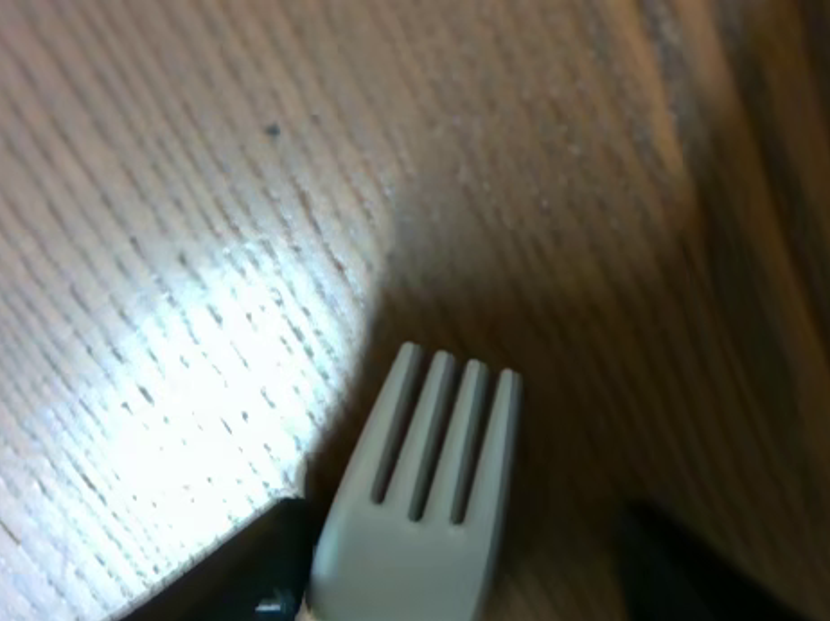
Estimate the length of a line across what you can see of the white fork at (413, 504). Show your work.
Actual size ≈ 2.5 cm
Opposite edges: (339, 486), (500, 526)
Size in the image = √((500 − 339)² + (526 − 486)²) = 166 px
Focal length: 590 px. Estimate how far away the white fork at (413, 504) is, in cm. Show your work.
Depth = focal length × actual size / size in the image = 590 × 2.5 / 166 = 8.9 cm
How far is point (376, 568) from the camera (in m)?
0.08
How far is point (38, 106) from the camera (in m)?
0.08
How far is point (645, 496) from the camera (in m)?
0.10
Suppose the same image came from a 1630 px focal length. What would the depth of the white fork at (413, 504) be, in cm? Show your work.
Depth = focal length × actual size / size in the image = 1630 × 2.5 / 166 = 24.5 cm
